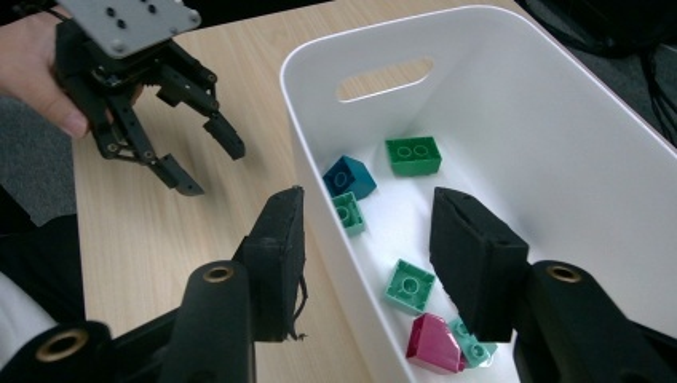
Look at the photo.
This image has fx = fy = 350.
Question: Tell me if the green brick at 414,155 would slide into a 3.6 in opening without touching the sides. Reply YES or NO.
Answer: YES.

Question: Quick check: how far is the green brick at 414,155 from the magenta brick at 435,342?
Answer: 6.4 in.

Question: Please compare the magenta brick at 435,342 and the green brick at 414,155 and say which is nearer to the camera.
Answer: The magenta brick.

